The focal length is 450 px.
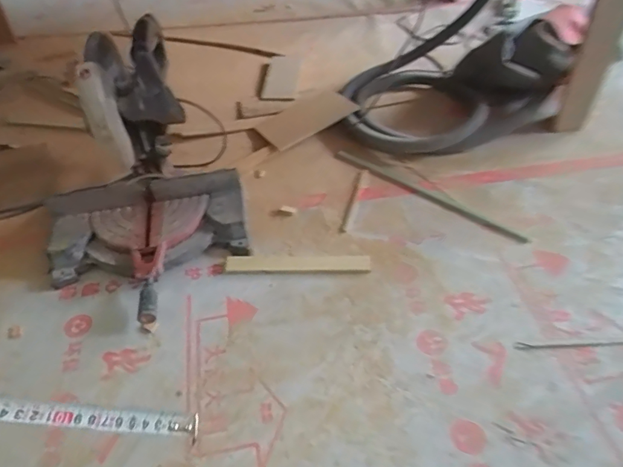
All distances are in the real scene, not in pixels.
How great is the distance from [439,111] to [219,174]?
783 mm

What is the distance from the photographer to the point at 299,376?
827mm

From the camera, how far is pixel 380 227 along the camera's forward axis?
1.061 m

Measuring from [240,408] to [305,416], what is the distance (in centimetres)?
11.7

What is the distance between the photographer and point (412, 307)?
3.029 feet

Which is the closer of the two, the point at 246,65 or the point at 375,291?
the point at 375,291

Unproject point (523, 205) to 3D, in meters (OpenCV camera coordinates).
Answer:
(0.524, -0.070, 1.115)

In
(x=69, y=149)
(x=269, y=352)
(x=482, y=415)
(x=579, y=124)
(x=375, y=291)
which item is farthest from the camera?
(x=579, y=124)

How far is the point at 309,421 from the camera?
2.550ft

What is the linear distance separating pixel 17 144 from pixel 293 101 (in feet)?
2.674

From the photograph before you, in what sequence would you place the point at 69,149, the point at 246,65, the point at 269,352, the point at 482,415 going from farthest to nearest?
the point at 246,65 > the point at 69,149 > the point at 269,352 > the point at 482,415

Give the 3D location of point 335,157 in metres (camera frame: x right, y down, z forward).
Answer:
(0.068, -0.212, 1.260)

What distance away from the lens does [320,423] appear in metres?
0.774

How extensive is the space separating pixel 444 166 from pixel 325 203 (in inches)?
14.51

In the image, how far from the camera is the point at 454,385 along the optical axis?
81.3cm

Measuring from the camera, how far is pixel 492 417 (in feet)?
2.525

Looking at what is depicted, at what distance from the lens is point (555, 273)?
97.7 centimetres

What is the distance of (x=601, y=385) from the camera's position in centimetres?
80.3

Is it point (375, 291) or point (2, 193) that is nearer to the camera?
point (375, 291)

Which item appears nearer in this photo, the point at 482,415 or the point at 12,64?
the point at 482,415

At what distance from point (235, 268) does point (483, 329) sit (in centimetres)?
52.9

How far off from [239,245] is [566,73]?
3.778 feet

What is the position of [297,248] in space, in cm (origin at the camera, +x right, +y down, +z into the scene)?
(-3.1, 3.4, 103.3)
